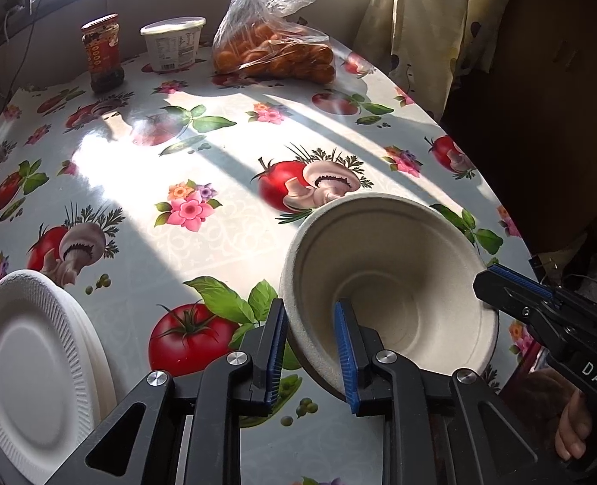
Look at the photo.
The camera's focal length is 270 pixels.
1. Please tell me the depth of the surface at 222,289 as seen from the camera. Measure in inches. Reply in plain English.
In camera coordinates, the surface at 222,289 has a depth of 7.2 in.
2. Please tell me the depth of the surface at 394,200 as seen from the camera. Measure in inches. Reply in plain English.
In camera coordinates, the surface at 394,200 has a depth of 6.5 in.
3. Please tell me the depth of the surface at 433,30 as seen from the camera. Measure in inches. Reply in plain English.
In camera coordinates, the surface at 433,30 has a depth of 14.9 in.
